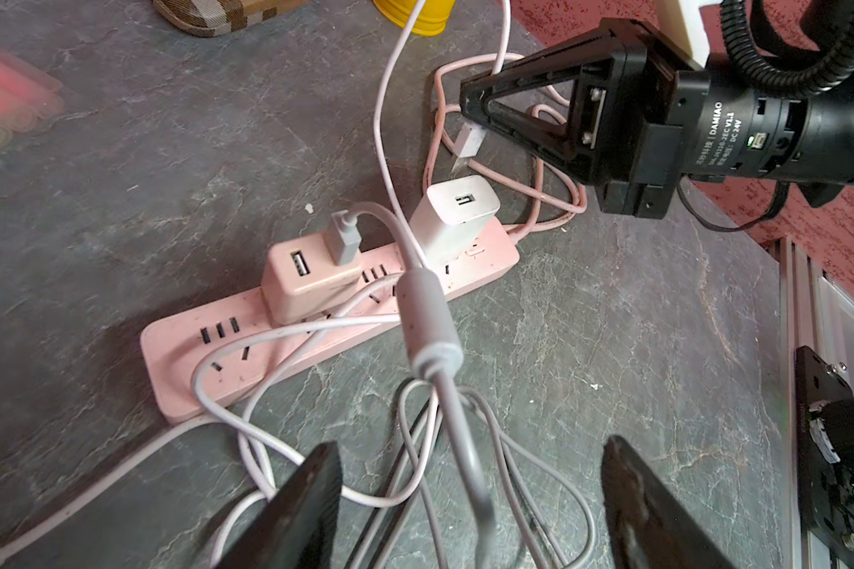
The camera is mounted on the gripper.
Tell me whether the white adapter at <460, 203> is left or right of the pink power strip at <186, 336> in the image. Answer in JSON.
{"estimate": "right"}

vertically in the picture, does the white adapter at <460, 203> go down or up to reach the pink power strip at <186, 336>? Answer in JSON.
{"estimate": "down"}

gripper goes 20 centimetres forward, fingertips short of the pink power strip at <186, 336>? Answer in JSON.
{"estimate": false}

